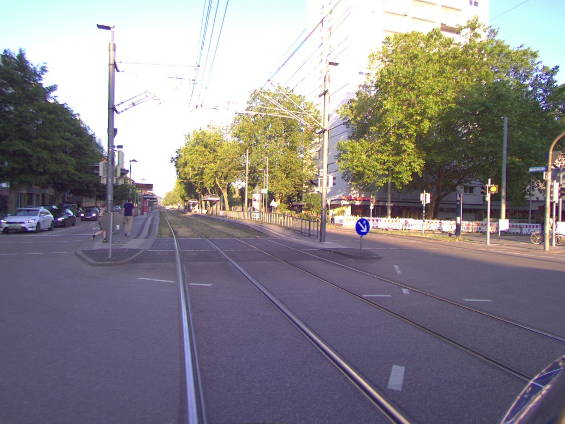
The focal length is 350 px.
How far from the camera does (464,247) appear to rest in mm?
16639

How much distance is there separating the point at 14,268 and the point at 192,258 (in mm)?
4342

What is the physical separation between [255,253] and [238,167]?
54.9m

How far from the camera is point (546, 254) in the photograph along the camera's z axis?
14704 millimetres

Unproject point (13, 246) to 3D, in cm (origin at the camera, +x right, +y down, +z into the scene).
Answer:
(-973, 119, 1209)

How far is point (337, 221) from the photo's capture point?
42.3m

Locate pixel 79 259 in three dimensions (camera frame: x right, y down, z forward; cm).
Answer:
(-568, 127, 944)

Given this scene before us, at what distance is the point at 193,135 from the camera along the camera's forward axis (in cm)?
6852

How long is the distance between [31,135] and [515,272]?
33.2m

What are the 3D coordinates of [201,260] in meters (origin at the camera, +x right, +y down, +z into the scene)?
(-2.28, 1.31, 9.65)

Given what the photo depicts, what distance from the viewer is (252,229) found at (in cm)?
2397

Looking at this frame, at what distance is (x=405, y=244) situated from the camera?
678 inches

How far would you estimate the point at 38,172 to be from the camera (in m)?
32.4

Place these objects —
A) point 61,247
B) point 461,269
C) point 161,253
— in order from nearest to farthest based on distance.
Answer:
point 461,269 → point 161,253 → point 61,247

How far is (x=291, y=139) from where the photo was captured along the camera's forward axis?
184 ft

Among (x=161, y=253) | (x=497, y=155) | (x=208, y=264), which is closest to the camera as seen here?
(x=208, y=264)

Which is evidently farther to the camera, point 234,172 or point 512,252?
point 234,172

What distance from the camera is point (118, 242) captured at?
538 inches

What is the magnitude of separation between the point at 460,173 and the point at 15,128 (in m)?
50.0

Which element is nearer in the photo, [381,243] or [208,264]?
[208,264]

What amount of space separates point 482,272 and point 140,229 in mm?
16796

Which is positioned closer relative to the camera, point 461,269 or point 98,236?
point 461,269

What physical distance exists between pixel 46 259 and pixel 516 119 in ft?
121
